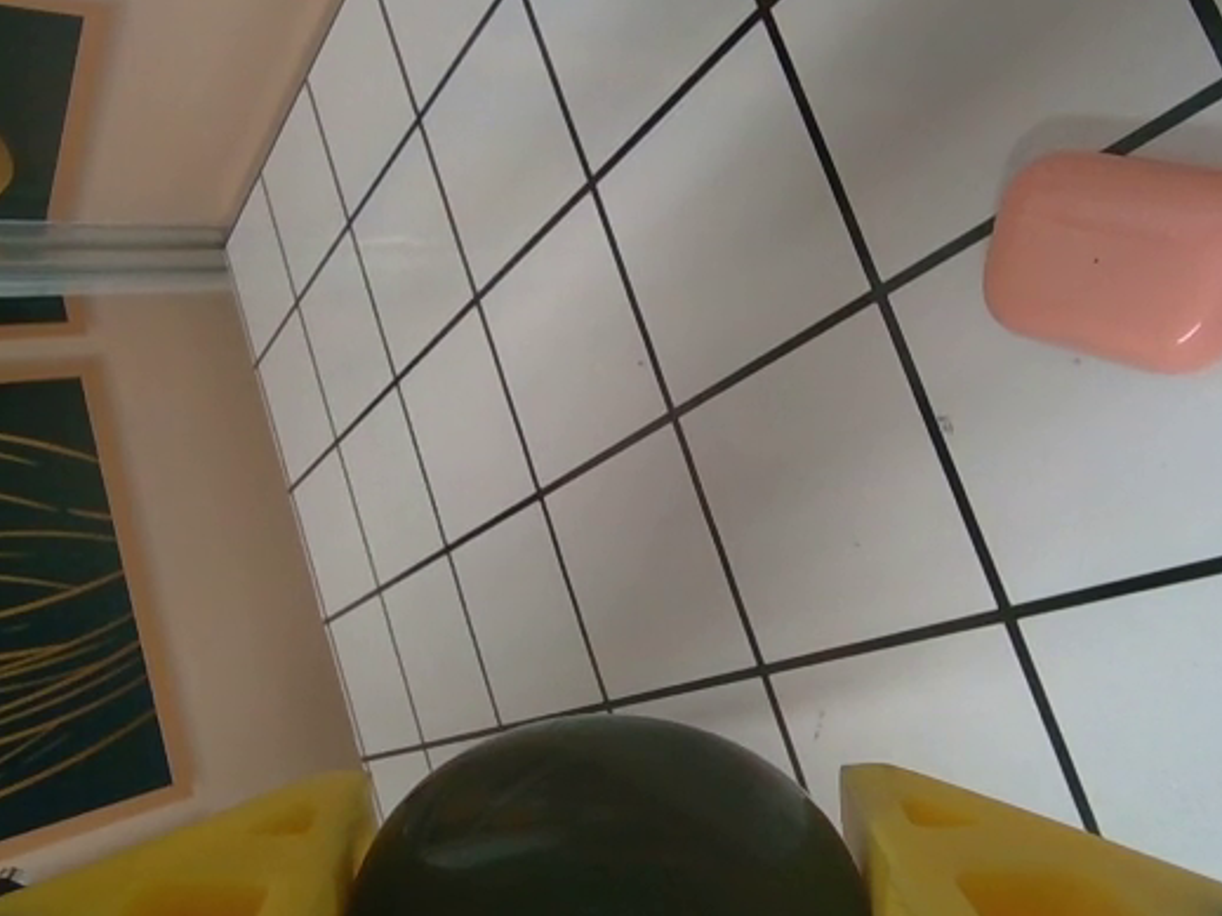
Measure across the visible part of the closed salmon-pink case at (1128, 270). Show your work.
Physical size ≈ 4.4 cm
Endpoints: (1110, 359), (1151, 158)
Size in the image = sqrt((1151 - 1110)^2 + (359 - 158)^2) = 205 px
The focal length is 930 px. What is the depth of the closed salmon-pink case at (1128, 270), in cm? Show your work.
Depth = focal length * physical size / size in the image = 930 * 4.4 / 205 = 20.0 cm
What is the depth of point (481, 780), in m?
0.081
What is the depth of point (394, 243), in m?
0.505
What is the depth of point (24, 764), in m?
0.601
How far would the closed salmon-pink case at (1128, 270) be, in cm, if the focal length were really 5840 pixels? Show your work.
Depth = focal length * physical size / size in the image = 5840 * 4.4 / 205 = 125.3 cm
